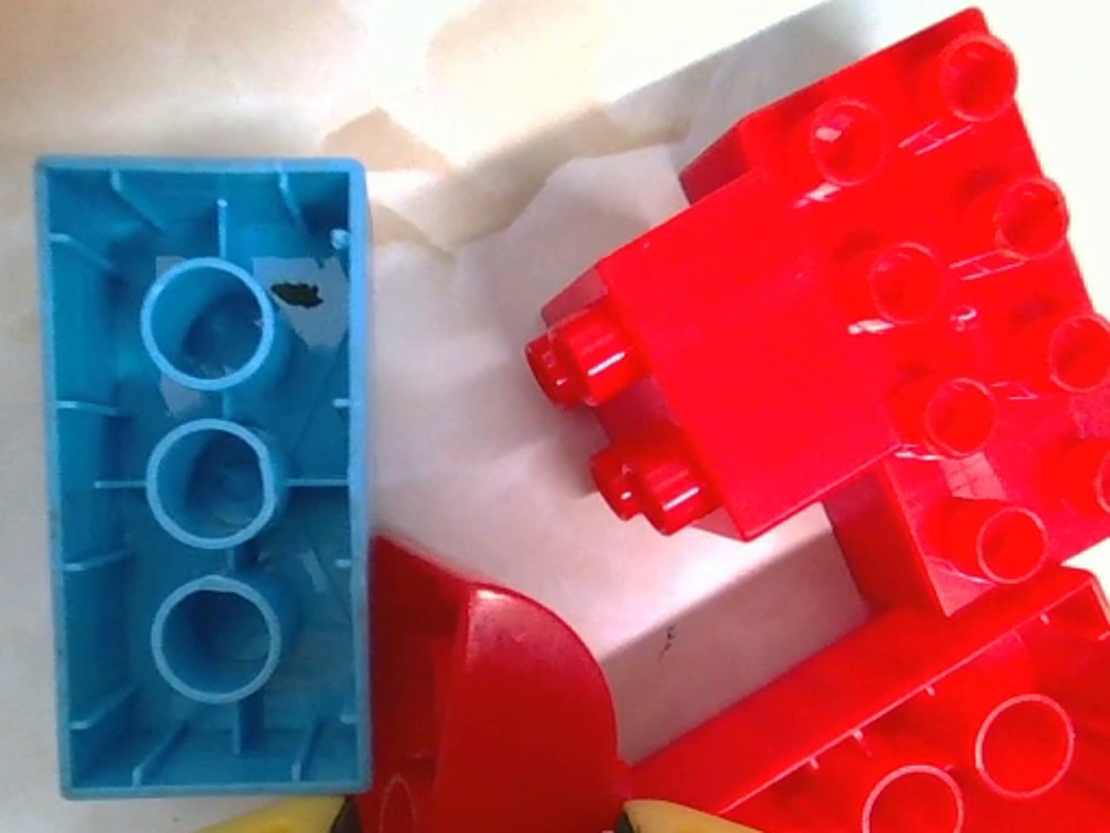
Prompt: How much distance separates the camera from the blue brick near [202, 280]? Roughly is fine.
Response: 87 millimetres

Prompt: distance from camera to the red lego near [497, 792]? Roughly is fine.
Response: 84 millimetres

Prompt: How wide does the blue brick near [202, 280] measure? Roughly is fine.
Response: 32 millimetres

Prompt: Next: overall length of the blue brick near [202, 280]. Roughly is fine.
Response: 63 millimetres

